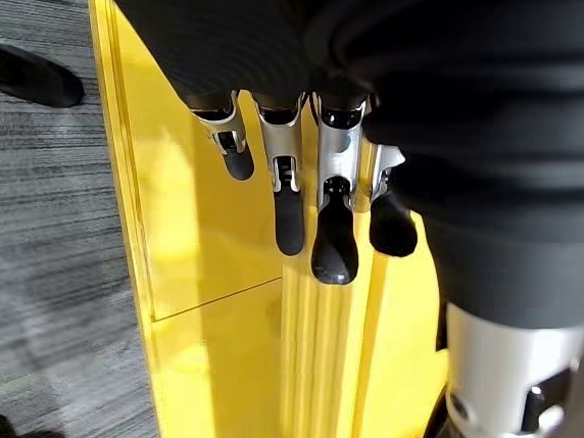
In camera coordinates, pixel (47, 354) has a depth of 554 millimeters.
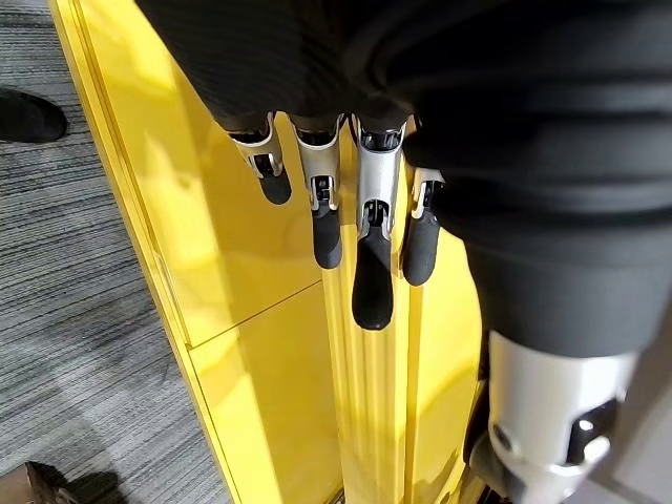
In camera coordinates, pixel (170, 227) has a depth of 390 millimeters.
